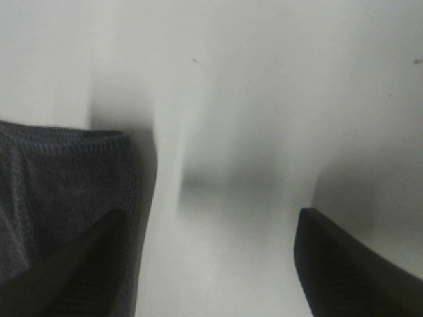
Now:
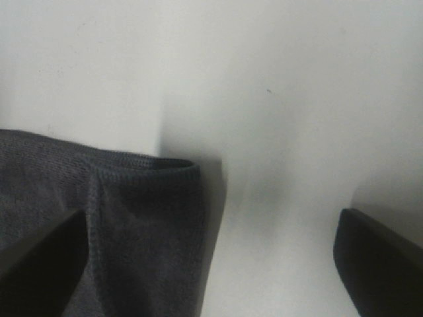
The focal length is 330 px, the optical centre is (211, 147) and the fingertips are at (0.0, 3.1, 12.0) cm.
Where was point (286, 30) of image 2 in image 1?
out of view
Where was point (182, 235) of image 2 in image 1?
[115, 202]
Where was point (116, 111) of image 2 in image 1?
[42, 85]
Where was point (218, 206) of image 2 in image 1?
[151, 172]
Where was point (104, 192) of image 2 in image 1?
[27, 164]
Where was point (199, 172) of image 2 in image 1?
[129, 141]
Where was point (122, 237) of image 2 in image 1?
[53, 209]
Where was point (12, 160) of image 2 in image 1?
out of view
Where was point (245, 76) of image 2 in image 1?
[171, 46]
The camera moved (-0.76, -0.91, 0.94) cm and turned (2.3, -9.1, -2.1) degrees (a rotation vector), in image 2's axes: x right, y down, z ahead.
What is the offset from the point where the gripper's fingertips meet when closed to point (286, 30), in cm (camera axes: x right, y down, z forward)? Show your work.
In image 1: out of view, so can't triangulate
Depth by eye ≈ 13.8 cm
Right of the camera = (x − centre x) × depth / focal length = (286 − 211) × 13.8 / 330 = 3.1 cm
Down from the camera = (y − centre y) × depth / focal length = (30 − 147) × 13.8 / 330 = -4.9 cm
Offset = (right, down, depth) − fingertips = (3.1, -4.9, 13.8) − (0.0, 3.1, 12.0) = (3.1, -8.0, 1.8) cm
Would the fingertips close on that exact spot? no
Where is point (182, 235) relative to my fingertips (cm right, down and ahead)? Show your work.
In image 1: (115, 202)
Lens distortion: small
Without the rotation = (115, 202) rotated by (-2.3, 9.1, 2.1) degrees = (167, 211)
Disparity in y = 211 − 235 = -24 px
Pixels from centre = 211 − 147 = 64 px
Depth = (focal length × move down − pixels from centre × move ahead) / disparity = (330 × (-0.91) − 64 × 0.94) / (-24) = (-300.3 − 60.16) / (-24) = -360.46 / (-24) = 15.0 cm
Right of the camera = (x − centre x) × depth / focal length = (182 − 211) × 15.0 / 330 = -1.3 cm
Down from the camera = (y − centre y) × depth / focal length = (235 − 147) × 15.0 / 330 = 4.0 cm
Offset = (right, down, depth) − fingertips = (-1.3, 4.0, 15.0) − (0.0, 3.1, 12.0) = (-1.3, 0.9, 3.0) cm
Would the fingertips close on that exact spot? no
